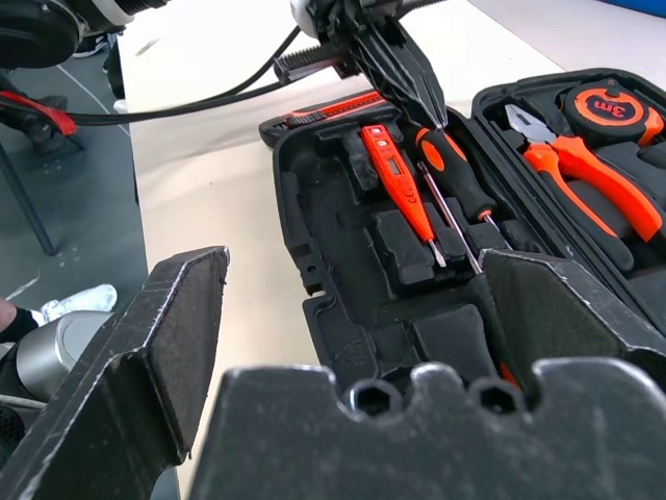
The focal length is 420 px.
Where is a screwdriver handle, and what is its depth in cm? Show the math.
Position in the image: (458, 178)
Edge pixels: (437, 183), (468, 163)
Apparent size = √((468 - 437)² + (183 - 163)²) = 37 px
Actual size ≈ 2.3 cm
Depth = focal length · actual size / apparent size = 420 · 2.3 / 37 = 26.1 cm
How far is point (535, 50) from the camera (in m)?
0.397
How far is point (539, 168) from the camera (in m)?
0.260
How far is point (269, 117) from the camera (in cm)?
34.7
